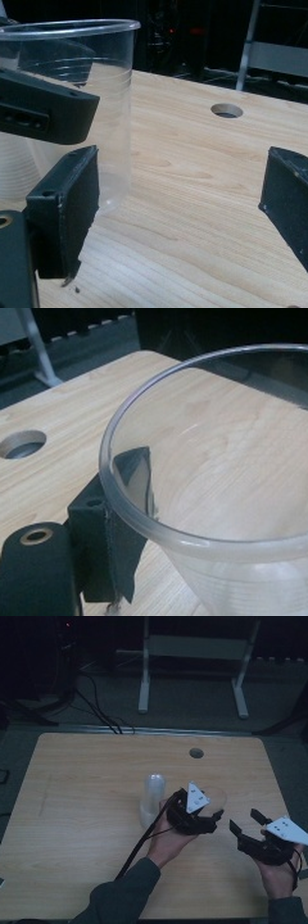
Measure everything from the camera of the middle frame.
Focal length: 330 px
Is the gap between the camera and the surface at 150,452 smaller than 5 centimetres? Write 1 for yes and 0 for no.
0
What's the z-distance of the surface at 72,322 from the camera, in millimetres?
2211 millimetres or so.
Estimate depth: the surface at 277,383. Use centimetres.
Approximately 10.9 centimetres.
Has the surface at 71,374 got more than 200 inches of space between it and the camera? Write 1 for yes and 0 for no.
0
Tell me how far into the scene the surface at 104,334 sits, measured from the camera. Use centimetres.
About 232.3 centimetres from the camera.
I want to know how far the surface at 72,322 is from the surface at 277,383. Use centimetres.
I'd say 234.0 centimetres.
